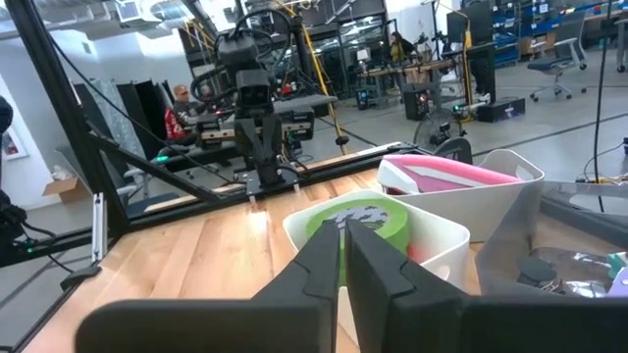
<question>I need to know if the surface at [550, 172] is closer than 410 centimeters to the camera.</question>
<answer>Yep</answer>
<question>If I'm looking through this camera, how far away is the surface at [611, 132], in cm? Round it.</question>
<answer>287</answer>
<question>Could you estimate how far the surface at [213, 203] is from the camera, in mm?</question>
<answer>749</answer>
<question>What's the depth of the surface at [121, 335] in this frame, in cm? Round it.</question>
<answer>4</answer>
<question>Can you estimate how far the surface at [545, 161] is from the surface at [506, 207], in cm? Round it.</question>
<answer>283</answer>
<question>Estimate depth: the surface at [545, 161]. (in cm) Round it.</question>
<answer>263</answer>
